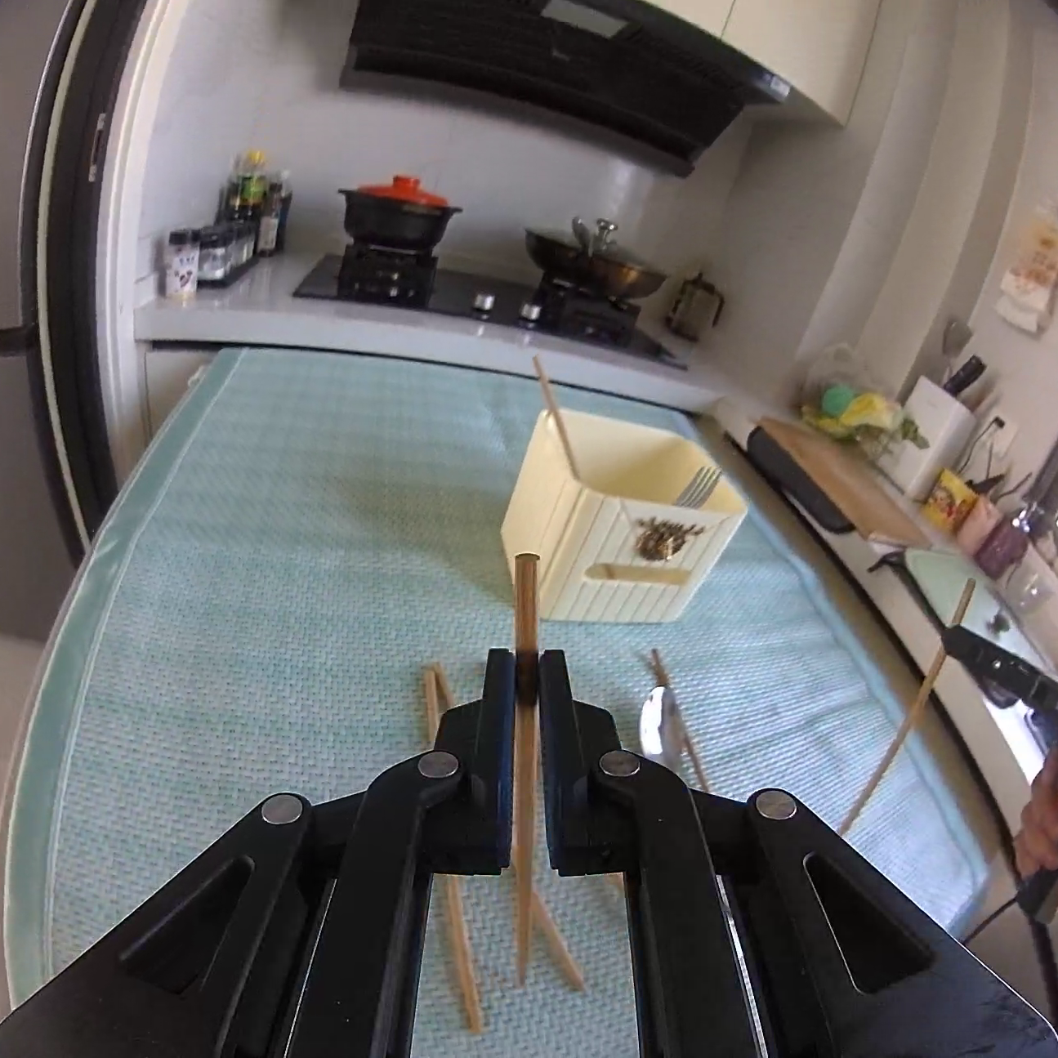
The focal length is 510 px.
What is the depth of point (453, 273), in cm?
106.8
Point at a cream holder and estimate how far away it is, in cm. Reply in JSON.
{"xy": [611, 519], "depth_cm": 33.8}
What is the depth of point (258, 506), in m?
0.399
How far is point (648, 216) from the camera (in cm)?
112.7
